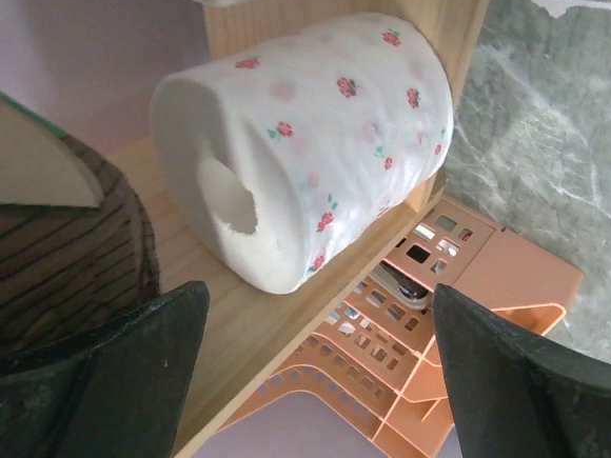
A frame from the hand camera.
### How far to go forward till I'm level with the rose-print roll @ <291, 139>? Give it in mm.
41

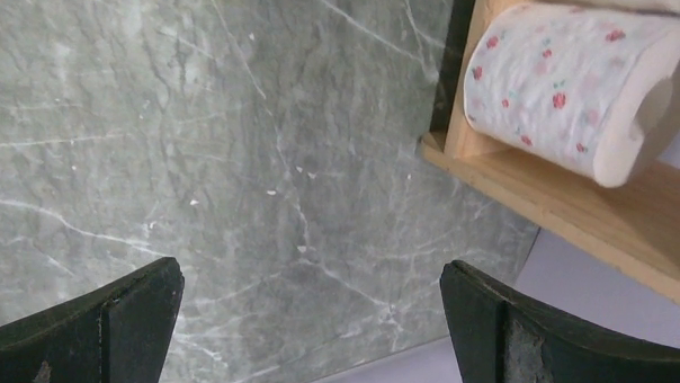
### How far to go forward till I'm level with the rose-print roll @ <571, 85>? Give it in mm.
153

